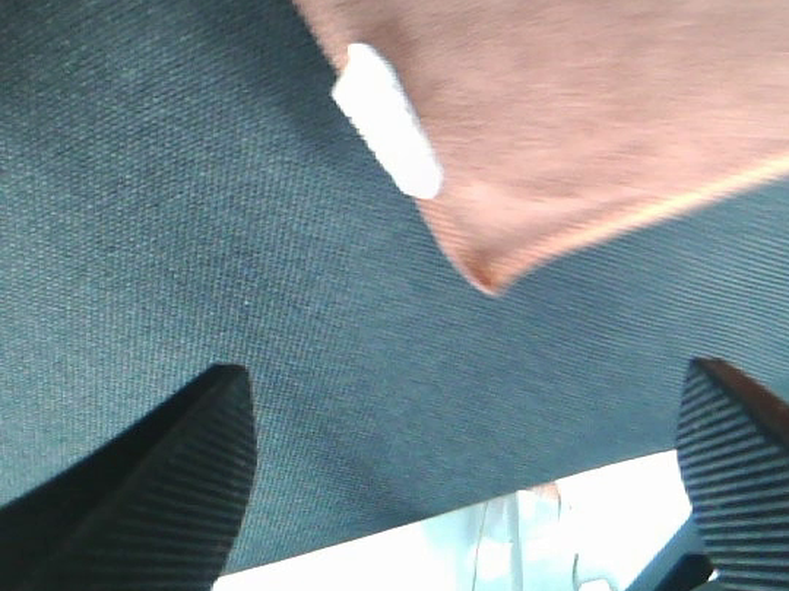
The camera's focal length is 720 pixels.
Camera-to-white tag range? No need to be exact.
18 cm

The white tag — real length? No need to be exact.
4 cm

